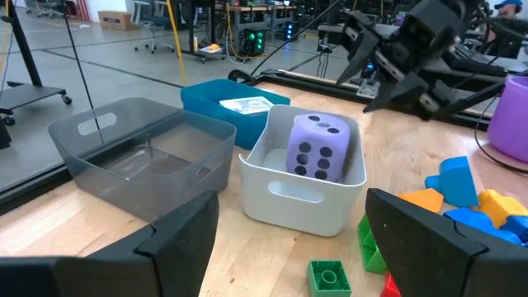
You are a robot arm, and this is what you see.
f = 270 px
<question>Estimate how far the blue bin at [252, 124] sits to the left or right of the gripper tips. Tell me briefly.</question>
<answer>Something like 3.5 cm left.</answer>
<question>Is the purple die positioned to the left or right of the gripper in this frame? Tell me briefly.</question>
<answer>My answer: right.</answer>
<question>What's the forward offset of the purple die from the fingertips along the tool axis? Tell me briefly.</question>
<answer>24.4 cm.</answer>
<question>What forward advance puts the fingertips level with the blue bin? Tell me briefly.</question>
<answer>32.9 cm ahead.</answer>
